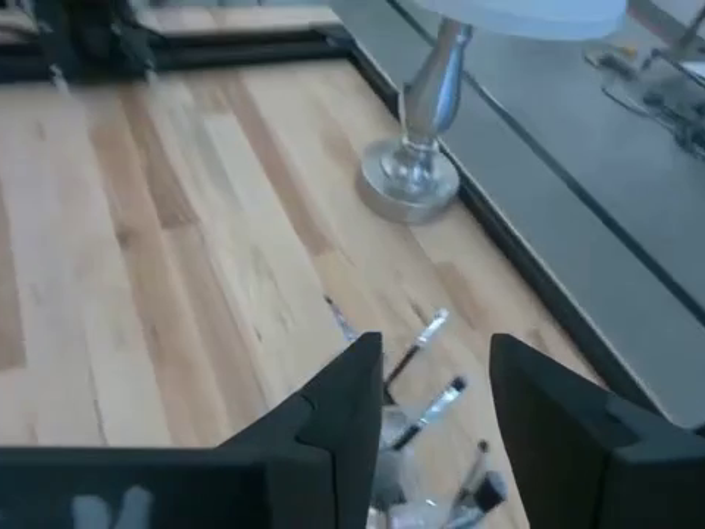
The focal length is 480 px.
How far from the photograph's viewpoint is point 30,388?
0.395 metres

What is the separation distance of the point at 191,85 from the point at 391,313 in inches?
17.05

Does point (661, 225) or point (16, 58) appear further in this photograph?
point (661, 225)

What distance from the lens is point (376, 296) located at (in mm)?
497

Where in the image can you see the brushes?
(434, 407)

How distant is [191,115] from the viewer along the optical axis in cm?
63.3

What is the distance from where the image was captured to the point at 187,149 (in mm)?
593

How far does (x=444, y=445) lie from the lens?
407 millimetres

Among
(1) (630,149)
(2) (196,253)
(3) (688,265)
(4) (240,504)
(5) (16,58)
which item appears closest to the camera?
(4) (240,504)

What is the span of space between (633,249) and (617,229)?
110 mm

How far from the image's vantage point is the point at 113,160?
0.562m

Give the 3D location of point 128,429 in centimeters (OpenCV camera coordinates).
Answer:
(-17.3, 12.8, 38.3)

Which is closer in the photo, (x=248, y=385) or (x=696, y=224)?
(x=248, y=385)

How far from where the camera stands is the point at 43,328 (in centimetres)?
42.7

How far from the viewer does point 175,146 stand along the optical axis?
0.591 meters

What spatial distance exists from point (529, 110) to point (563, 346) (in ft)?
7.411

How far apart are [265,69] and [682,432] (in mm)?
756

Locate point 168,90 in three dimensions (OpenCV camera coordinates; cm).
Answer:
(-24.4, -23.3, 65.7)
